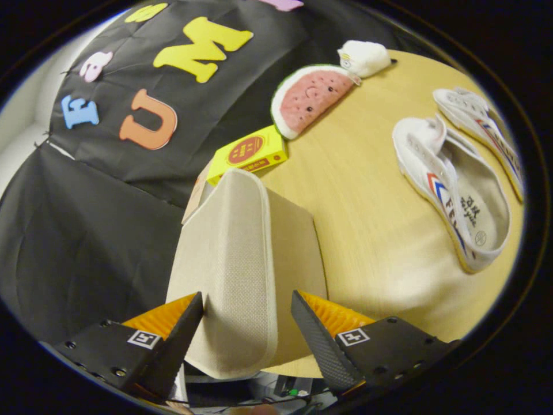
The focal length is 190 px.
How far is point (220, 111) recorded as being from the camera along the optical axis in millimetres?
652

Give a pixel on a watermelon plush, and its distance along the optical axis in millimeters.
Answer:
[307,97], 385 millimeters

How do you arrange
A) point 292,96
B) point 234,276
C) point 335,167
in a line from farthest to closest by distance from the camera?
point 292,96
point 335,167
point 234,276

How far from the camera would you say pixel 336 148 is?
1.234 feet

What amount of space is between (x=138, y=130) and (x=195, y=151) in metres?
0.34

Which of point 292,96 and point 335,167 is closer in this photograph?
point 335,167

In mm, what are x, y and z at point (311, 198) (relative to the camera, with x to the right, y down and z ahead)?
(69, -20, 359)

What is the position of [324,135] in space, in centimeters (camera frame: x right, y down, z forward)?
(12.8, -20.8, 43.0)

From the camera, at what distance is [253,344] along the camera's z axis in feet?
0.32

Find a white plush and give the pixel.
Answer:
(363, 57)

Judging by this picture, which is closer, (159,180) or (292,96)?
(292,96)

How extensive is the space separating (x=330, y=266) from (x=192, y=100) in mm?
817

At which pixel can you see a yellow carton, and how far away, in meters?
[252,152], 0.512 meters

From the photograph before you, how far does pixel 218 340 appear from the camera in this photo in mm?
96

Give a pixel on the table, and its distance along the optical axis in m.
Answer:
(367,189), 0.270 m

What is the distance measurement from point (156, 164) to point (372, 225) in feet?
3.27

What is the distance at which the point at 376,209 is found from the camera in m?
0.24

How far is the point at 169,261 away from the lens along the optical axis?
849 mm

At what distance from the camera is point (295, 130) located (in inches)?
18.10

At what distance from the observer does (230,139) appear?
2.487ft

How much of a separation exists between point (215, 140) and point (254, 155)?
1.227 feet
